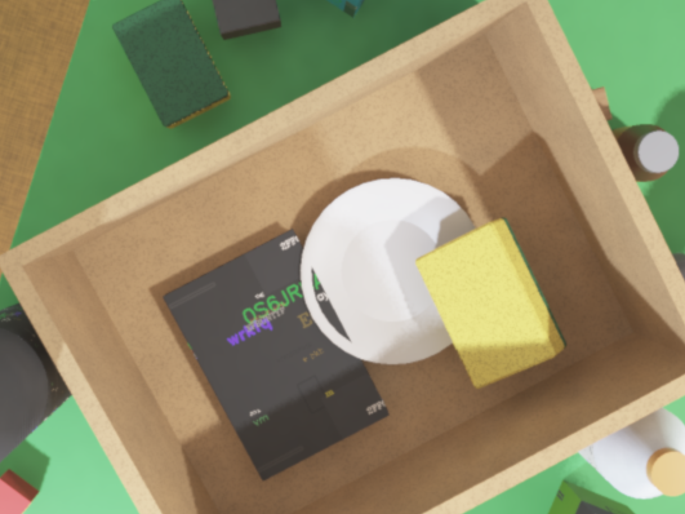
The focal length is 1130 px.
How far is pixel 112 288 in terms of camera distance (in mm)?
914

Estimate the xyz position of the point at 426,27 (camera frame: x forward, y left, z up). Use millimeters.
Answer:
(912, -68, 185)

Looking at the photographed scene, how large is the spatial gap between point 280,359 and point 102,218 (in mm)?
222

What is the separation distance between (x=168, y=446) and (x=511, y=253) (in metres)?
0.30

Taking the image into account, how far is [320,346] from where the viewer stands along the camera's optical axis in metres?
0.91

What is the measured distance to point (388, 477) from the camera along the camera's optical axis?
0.89 m

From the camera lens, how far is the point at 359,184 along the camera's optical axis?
36.05 inches

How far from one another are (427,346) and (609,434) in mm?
190

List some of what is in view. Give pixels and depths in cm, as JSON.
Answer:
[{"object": "bottle", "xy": [646, 150], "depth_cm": 82.4}, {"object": "sponge", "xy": [172, 61], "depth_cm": 87.1}]

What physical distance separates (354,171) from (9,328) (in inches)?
11.84

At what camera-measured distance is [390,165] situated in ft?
3.00

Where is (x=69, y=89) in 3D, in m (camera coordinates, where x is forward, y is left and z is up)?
(0.905, 0.217, 0.132)

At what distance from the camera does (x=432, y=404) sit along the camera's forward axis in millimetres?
930

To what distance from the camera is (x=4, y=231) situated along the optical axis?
1607 mm

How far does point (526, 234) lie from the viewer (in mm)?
923
